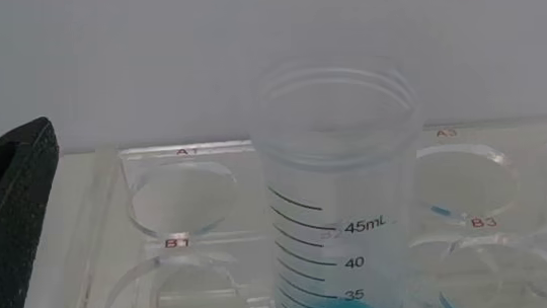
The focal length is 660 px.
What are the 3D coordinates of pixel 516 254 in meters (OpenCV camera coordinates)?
(0.091, 0.038, 0.248)

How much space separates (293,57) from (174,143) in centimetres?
7.3

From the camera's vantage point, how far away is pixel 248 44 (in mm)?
289

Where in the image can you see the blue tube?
(339, 284)

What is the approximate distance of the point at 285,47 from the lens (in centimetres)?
29.0

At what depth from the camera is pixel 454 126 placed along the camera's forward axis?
12.35 inches

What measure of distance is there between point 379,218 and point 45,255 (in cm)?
20.6

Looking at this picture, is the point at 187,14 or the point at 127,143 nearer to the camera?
the point at 187,14

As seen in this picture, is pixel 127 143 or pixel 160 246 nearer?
pixel 160 246

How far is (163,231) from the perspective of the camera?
0.266 metres

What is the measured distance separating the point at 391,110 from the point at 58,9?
15.7 centimetres

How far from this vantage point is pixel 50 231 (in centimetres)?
29.9

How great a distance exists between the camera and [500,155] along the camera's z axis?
11.24 inches

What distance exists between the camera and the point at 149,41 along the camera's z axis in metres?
0.287

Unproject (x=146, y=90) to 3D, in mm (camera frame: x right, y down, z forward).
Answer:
(-59, -29, 301)

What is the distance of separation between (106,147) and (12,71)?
56mm

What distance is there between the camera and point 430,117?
31.3 centimetres

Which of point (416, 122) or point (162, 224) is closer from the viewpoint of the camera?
point (162, 224)
